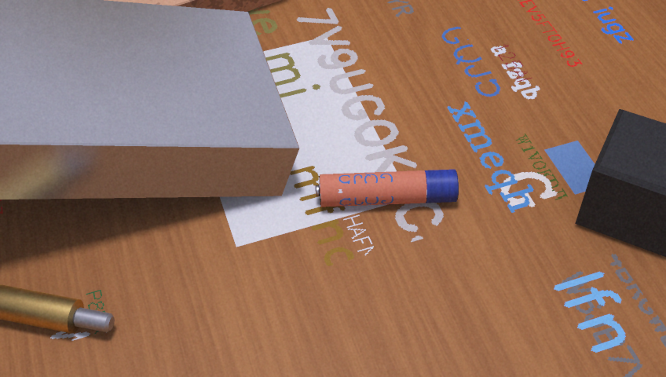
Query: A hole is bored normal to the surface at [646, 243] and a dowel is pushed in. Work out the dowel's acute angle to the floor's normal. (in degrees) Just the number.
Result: 90
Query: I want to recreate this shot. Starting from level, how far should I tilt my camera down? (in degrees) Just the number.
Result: 50
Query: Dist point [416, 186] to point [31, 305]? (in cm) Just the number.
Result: 12.0
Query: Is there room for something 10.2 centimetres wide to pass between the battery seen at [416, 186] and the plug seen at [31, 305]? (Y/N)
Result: N.
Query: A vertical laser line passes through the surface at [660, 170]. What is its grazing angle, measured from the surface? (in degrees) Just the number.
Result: 90
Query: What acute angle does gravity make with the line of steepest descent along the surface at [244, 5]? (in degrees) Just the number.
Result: 10
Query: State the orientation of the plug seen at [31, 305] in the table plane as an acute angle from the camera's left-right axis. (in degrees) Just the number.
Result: 13
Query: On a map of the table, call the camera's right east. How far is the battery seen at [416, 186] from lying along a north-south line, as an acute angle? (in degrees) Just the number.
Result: 89
